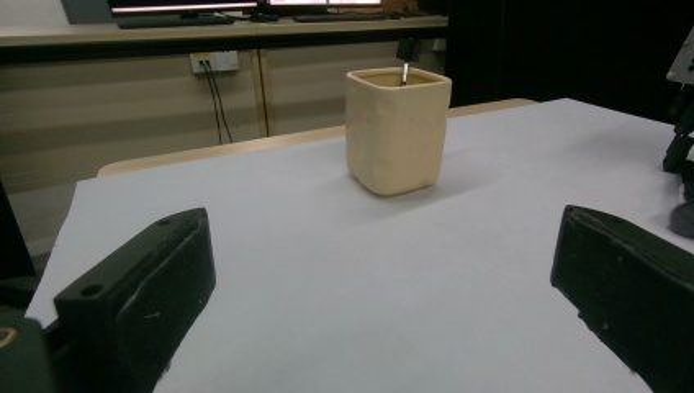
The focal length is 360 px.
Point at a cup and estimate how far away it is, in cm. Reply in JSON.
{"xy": [396, 113], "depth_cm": 30.6}
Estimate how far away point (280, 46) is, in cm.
110.5
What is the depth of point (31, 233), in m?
1.305
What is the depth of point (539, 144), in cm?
47.6
